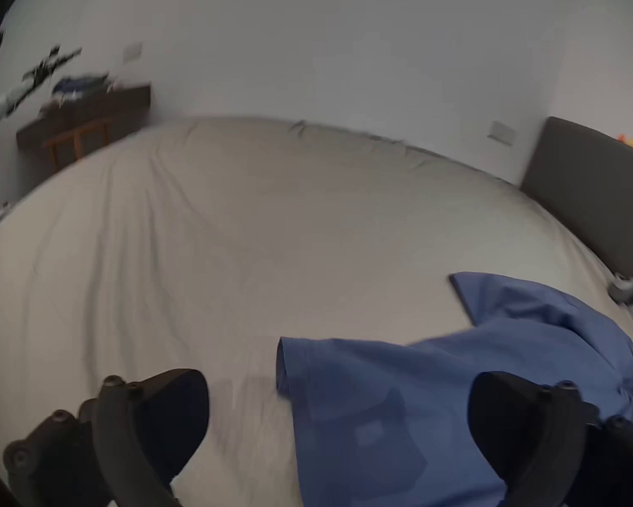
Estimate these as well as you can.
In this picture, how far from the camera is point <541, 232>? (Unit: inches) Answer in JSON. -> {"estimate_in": 18.3}
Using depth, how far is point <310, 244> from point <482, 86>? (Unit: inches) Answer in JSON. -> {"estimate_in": 49.4}
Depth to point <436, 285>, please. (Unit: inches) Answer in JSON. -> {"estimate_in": 10.0}
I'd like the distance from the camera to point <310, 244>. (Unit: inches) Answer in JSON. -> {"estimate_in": 11.3}
